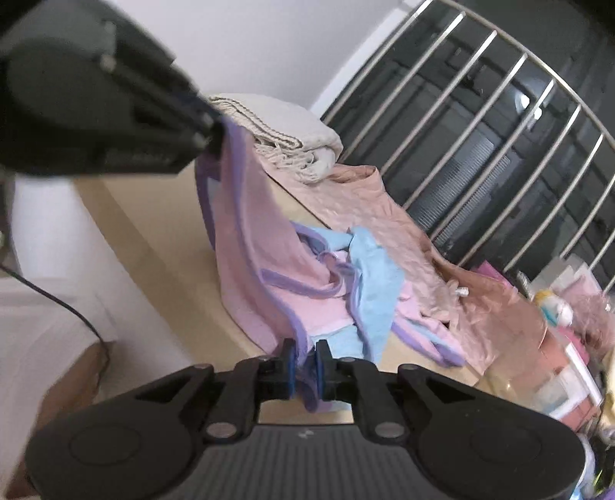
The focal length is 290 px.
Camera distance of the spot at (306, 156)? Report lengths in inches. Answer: 21.3 inches
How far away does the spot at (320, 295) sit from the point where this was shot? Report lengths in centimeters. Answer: 23.5 centimeters
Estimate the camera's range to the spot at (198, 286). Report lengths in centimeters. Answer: 17.6 centimeters
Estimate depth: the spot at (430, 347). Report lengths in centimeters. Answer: 30.8 centimeters
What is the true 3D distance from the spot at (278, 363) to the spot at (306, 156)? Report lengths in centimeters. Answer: 52.0 centimeters
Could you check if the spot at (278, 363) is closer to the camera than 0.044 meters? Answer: no
